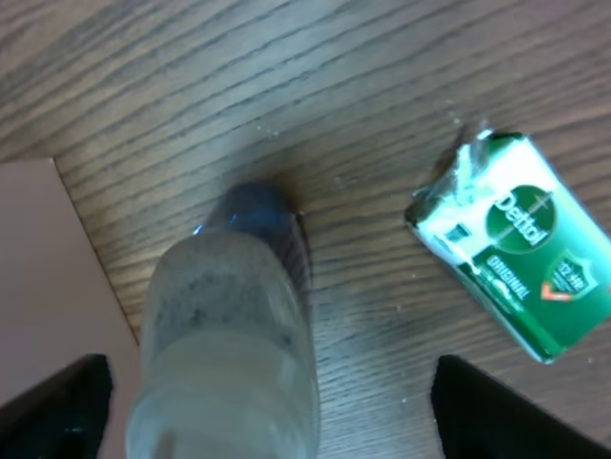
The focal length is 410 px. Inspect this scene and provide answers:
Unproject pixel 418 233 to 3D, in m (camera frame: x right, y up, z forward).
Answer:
(0.049, -0.002, 0.187)

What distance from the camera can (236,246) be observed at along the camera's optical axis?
0.339 feet

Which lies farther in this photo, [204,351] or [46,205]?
[46,205]

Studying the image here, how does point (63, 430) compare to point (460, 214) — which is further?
point (460, 214)

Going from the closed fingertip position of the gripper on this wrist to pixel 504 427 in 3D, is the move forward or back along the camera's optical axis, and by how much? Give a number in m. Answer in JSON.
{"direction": "back", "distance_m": 0.027}

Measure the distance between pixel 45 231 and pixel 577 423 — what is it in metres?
0.283

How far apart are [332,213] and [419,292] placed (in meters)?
0.059

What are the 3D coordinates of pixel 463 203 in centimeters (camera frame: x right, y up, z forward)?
(6.4, 1.1, 17.4)

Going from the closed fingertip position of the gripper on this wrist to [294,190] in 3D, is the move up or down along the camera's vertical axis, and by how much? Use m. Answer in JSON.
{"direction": "up", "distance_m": 0.053}

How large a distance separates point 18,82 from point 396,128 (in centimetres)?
18.1

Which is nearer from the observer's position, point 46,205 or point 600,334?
point 46,205

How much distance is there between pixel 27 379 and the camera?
0.136 m

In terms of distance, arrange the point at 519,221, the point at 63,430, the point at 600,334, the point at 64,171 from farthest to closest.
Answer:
1. the point at 600,334
2. the point at 64,171
3. the point at 519,221
4. the point at 63,430

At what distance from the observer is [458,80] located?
18.9 centimetres

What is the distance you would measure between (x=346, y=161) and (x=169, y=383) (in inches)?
5.57

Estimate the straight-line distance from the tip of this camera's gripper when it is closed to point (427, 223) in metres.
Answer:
0.110

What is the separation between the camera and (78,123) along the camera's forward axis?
189 mm

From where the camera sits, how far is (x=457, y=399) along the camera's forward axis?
0.083 metres

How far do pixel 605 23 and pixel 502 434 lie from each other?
191 millimetres

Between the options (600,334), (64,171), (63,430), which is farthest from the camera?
(600,334)

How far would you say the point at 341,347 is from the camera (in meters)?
0.219

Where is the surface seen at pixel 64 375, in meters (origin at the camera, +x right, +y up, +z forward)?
(-0.047, -0.029, 0.076)

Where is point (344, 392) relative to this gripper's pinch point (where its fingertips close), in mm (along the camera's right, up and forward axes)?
(30, -53, 132)

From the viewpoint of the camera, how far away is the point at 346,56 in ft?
0.609

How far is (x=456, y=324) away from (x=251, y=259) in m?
0.151

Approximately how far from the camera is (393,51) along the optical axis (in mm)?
186

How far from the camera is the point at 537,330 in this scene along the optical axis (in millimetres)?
188
